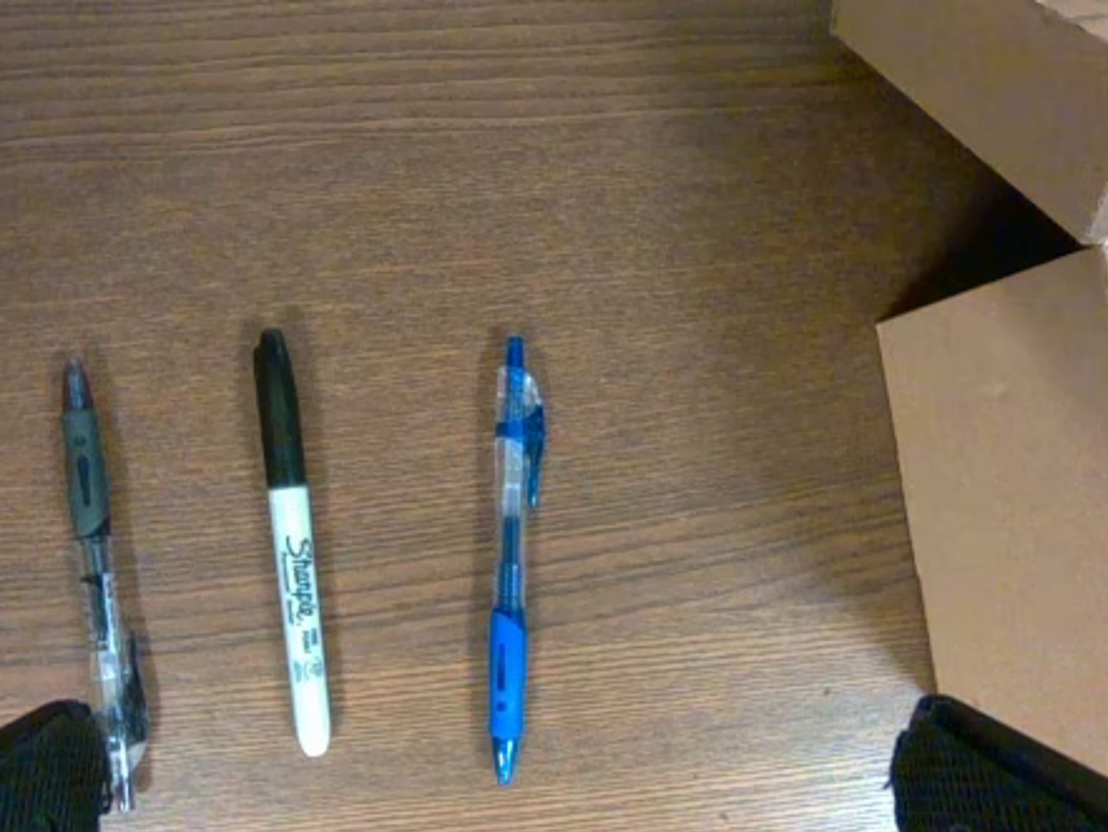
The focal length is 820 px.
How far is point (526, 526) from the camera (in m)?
0.271
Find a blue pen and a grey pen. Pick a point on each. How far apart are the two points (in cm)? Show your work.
Blue pen: pixel (521, 413), depth ~ 26.5 cm
Grey pen: pixel (114, 652), depth ~ 26.0 cm
Difference across the image ~ 15.1 cm
Depth difference = 26.5 - 26.0 = 0.5 cm
Distance = sqrt(difference across the image**2 + depth difference**2) = sqrt(15.1**2 + 0.5**2) = 15.1 cm
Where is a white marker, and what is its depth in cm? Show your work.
Pixel: (275, 380)
Edge pixels: (270, 330), (317, 754)
Apparent size = sqrt((317 - 270)**2 + (754 - 330)**2) = 427 px
Actual size ~ 13.7 cm
Depth = focal length * actual size / apparent size = 820 * 13.7 / 427 = 26.3 cm
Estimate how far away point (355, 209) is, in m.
0.271
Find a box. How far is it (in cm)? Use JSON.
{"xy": [1101, 385], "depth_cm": 18.4}
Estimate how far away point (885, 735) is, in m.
0.276
